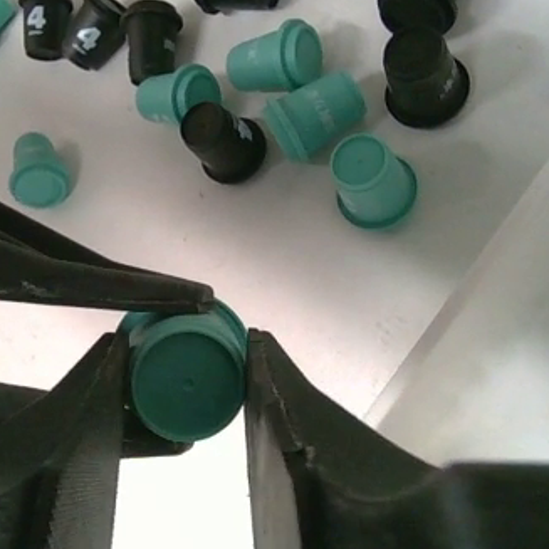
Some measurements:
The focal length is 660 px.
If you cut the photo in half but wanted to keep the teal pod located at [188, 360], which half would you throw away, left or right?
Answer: right
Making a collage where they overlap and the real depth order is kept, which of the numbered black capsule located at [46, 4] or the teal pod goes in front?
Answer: the teal pod
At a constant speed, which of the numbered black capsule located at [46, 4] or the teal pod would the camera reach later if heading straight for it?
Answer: the numbered black capsule
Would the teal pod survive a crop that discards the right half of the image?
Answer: yes
